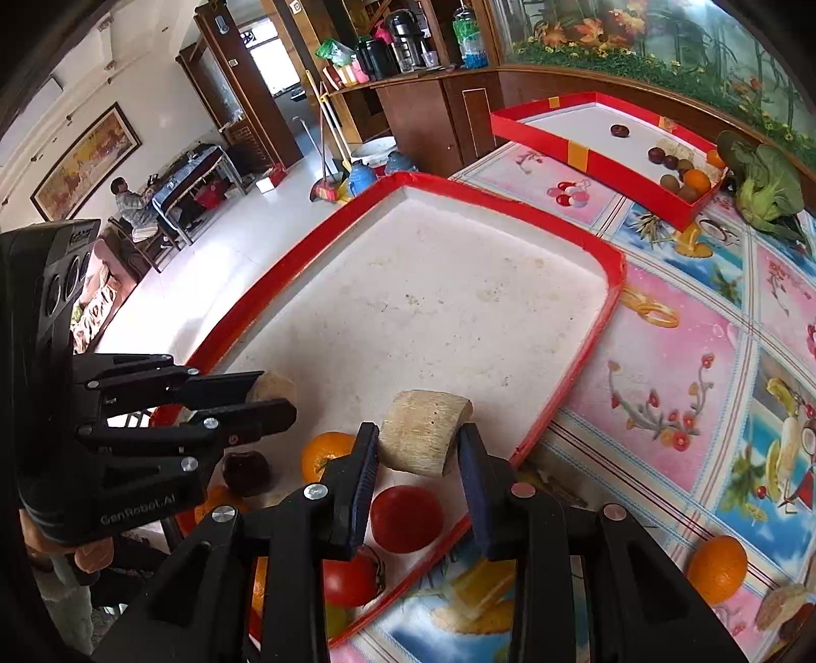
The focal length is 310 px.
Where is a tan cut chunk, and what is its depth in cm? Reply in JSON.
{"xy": [421, 424], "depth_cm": 11.1}
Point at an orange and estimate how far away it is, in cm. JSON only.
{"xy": [332, 445], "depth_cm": 13.7}
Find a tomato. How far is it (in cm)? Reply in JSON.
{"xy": [406, 514], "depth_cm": 11.8}
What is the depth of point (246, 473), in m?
0.142
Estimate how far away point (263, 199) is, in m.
2.481
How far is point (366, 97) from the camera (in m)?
1.455
